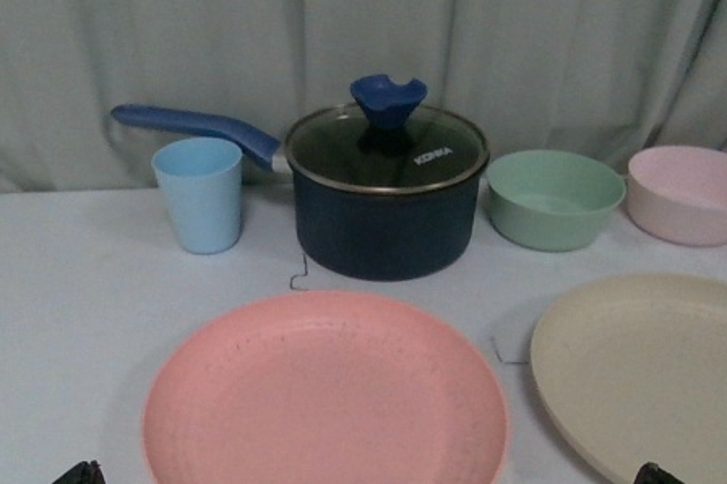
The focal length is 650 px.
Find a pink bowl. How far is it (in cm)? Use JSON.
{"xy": [671, 205], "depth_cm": 55.6}
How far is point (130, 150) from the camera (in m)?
0.640
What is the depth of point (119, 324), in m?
0.522
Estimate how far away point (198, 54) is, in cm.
56.6
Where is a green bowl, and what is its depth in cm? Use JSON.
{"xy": [526, 181], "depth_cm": 62.8}
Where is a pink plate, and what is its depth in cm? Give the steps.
Pixel: (326, 427)
Endpoints: (143, 432), (507, 432)
Apparent span = 507 - 143 = 364 px
True span ≈ 22.1 cm
Depth = focal length · true span / apparent span = 650 · 22.1 / 364 = 39.5 cm
